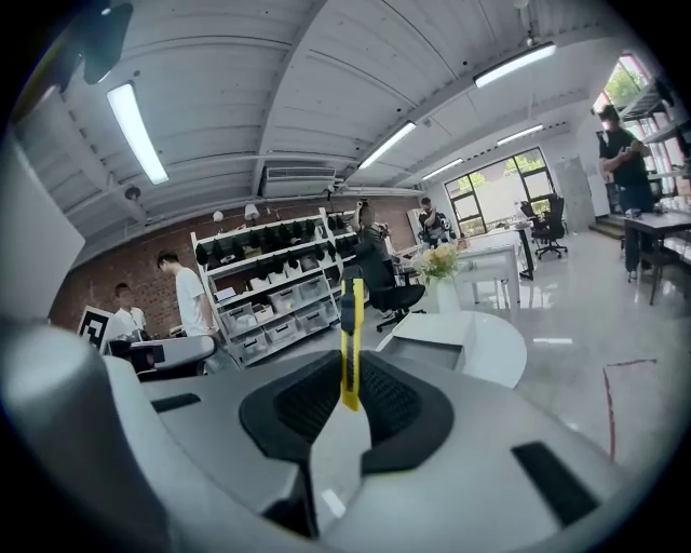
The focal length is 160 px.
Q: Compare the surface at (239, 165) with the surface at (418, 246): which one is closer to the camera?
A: The surface at (239, 165).
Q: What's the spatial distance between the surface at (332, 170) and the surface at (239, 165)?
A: About 158 centimeters.
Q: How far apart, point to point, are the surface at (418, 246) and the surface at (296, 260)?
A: About 356 centimeters.
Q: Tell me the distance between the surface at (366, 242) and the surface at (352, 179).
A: About 265 centimeters.
